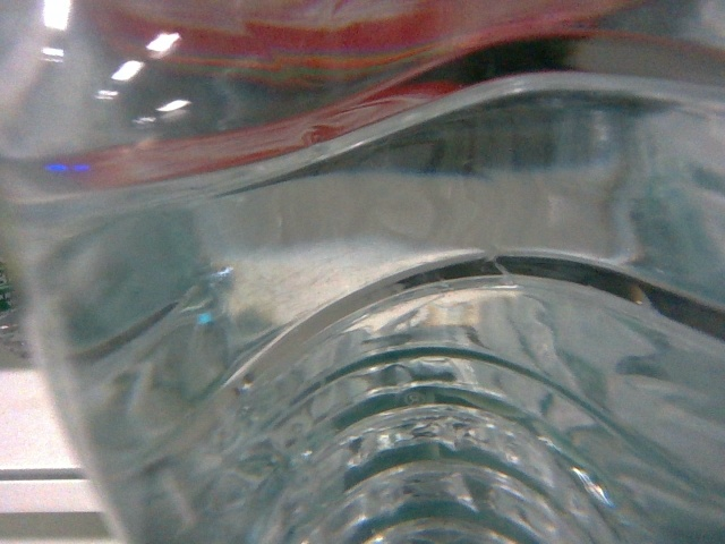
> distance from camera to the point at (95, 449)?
Around 20.7 cm.
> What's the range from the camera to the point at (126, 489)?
Around 18.9 cm.
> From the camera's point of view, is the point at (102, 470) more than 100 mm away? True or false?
True.
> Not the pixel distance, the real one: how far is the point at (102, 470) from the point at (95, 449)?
Around 1.2 cm.
